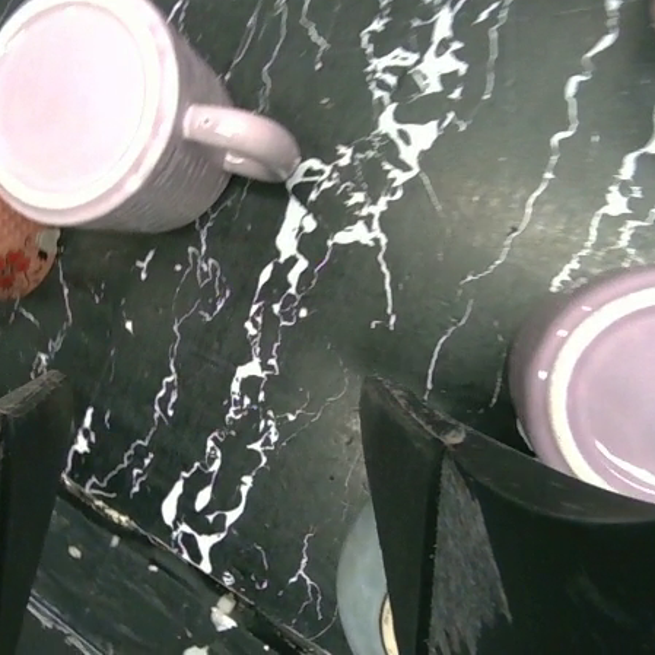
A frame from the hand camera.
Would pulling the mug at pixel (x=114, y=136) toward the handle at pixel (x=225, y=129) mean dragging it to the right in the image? Yes
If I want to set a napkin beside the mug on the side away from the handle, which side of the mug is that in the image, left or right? Left
